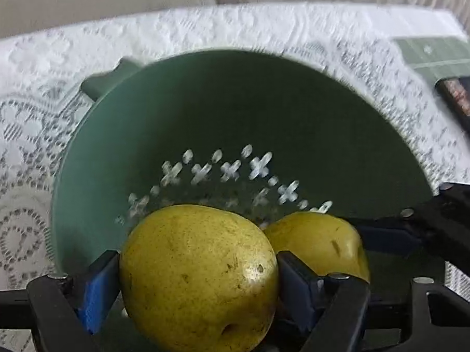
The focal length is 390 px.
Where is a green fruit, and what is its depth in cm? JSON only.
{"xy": [198, 270], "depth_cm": 11.9}
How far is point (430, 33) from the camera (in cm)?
45.0
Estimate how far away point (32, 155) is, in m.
0.257
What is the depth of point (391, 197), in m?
0.212
